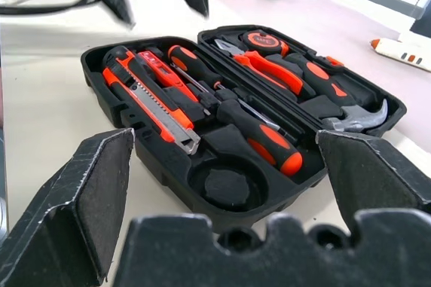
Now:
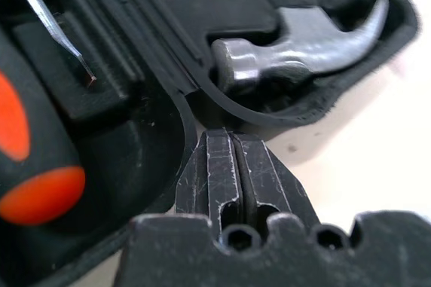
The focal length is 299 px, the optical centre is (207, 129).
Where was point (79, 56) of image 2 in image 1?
[277, 127]
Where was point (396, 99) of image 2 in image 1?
[408, 143]
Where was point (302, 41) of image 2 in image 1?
[356, 117]
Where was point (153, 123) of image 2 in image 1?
[307, 150]
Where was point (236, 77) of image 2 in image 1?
[336, 130]
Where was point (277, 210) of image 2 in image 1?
on the gripper
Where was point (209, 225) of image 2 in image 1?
on the gripper
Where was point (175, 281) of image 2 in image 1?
on the gripper
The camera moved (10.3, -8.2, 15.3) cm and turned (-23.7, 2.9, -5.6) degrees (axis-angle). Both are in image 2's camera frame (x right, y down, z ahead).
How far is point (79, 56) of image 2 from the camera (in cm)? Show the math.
Same point in image 1: (277, 127)
Lens distortion: small
With the camera's turn undone = (277, 127) rotated by (23.7, -2.9, 5.6) degrees = (273, 3)
Parallax in x = 273 − 79 = 194 px
Pixels from centre = 273 − 207 = 66 px
Depth = (focal length × move right − pixels from centre × move ahead) / parallax = (299 × 10.3 − 66 × 15.3) / 194 = (3079.7 − 1009.8) / 194 = 2069.9 / 194 = 10.7 cm
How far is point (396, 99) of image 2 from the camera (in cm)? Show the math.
Same point in image 1: (408, 143)
Lens distortion: small
With the camera's turn undone = (408, 143) rotated by (23.7, -2.9, 5.6) degrees = (401, 36)
Parallax in y = 36 − 99 = -63 px
Pixels from centre = 36 − 129 = -93 px
Depth = (focal length × move down − pixels from centre × move ahead) / parallax = (299 × (-8.2) − (-93) × 15.3) / (-63) = (-2451.8 − (-1422.9)) / (-63) = -1028.9 / (-63) = 16.3 cm
